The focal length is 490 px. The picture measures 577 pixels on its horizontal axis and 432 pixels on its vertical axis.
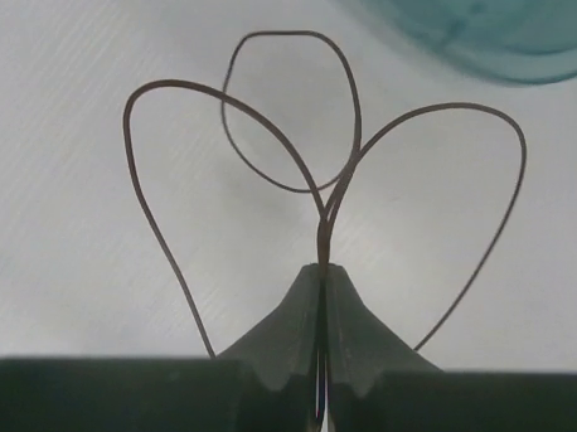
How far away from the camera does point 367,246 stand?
0.337 m

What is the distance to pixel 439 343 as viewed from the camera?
0.351m

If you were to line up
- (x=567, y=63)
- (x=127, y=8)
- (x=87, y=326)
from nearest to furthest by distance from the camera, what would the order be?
(x=567, y=63) < (x=127, y=8) < (x=87, y=326)

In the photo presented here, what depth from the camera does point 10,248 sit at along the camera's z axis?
0.323m

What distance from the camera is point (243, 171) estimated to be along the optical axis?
325mm

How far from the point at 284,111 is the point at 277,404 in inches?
11.42

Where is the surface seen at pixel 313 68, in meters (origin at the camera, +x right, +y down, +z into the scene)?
(0.016, -0.095, 0.319)

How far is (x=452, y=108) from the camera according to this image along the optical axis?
1.077 feet

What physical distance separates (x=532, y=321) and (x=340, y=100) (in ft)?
0.713

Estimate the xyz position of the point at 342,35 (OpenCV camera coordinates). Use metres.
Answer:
(0.035, -0.116, 0.317)

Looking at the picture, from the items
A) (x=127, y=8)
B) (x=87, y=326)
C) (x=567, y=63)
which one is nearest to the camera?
(x=567, y=63)

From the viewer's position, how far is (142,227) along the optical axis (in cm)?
32.6

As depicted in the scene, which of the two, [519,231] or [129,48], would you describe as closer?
[129,48]

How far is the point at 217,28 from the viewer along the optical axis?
312 millimetres

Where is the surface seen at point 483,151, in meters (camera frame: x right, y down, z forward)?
(0.136, -0.045, 0.334)

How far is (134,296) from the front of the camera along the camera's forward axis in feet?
1.090

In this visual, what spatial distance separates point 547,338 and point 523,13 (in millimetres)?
235

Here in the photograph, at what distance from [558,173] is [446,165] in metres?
0.085

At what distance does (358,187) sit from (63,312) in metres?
0.212

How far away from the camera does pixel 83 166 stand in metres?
0.319

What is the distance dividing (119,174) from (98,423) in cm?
30.6

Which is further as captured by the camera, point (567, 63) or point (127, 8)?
point (127, 8)
